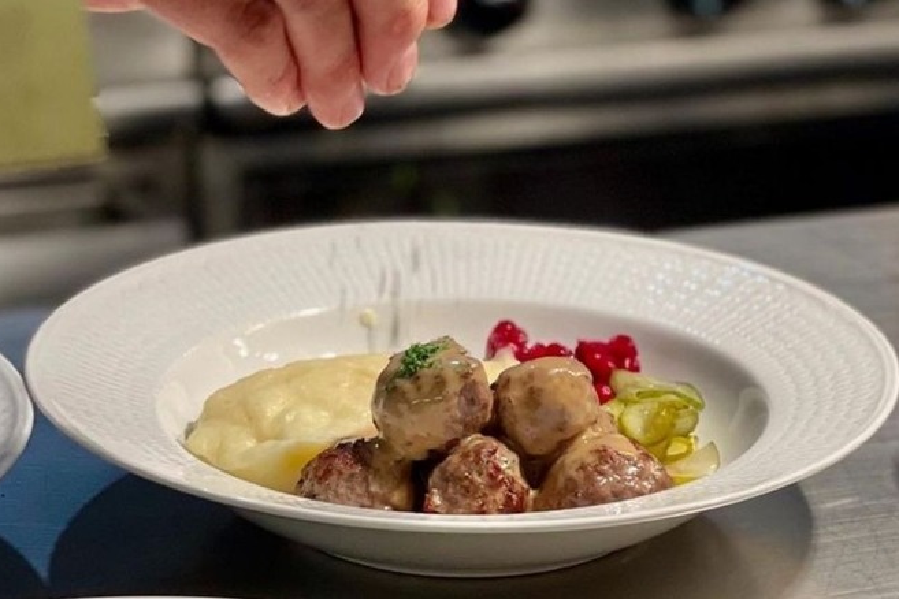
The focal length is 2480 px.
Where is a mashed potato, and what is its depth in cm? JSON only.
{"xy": [292, 415], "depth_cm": 77.8}
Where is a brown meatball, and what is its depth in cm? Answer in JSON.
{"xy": [600, 473], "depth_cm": 71.1}
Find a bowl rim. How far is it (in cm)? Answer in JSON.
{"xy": [498, 520], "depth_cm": 67.9}
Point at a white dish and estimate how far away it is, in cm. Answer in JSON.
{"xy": [464, 283], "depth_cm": 89.0}
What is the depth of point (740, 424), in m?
0.814
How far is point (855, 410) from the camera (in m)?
0.760
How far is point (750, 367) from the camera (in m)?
0.828
